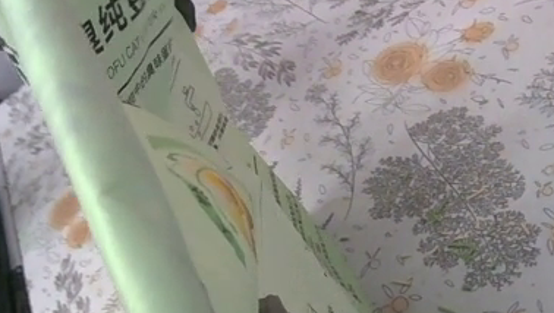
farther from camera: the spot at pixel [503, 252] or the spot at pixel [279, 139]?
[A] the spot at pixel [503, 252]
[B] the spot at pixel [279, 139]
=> [B] the spot at pixel [279, 139]
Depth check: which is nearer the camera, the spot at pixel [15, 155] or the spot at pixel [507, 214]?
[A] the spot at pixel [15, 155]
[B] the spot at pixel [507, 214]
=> [B] the spot at pixel [507, 214]
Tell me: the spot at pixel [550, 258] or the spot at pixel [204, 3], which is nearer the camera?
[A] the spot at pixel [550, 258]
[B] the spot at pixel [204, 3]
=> [A] the spot at pixel [550, 258]
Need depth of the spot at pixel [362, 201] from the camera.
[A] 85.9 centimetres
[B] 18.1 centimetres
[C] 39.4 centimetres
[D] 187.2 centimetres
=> [C] 39.4 centimetres
